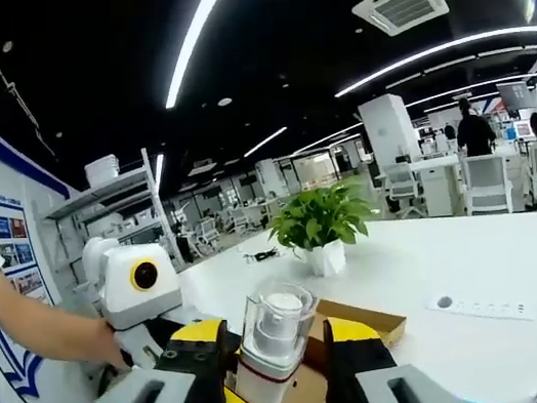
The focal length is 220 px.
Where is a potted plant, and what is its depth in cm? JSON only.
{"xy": [320, 219], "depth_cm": 69.9}
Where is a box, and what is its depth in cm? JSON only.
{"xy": [311, 388], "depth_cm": 32.4}
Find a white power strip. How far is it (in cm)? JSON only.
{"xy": [441, 304], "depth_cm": 37.6}
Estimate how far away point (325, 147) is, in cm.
538.8
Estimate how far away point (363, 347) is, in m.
0.077
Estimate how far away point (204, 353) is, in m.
0.070
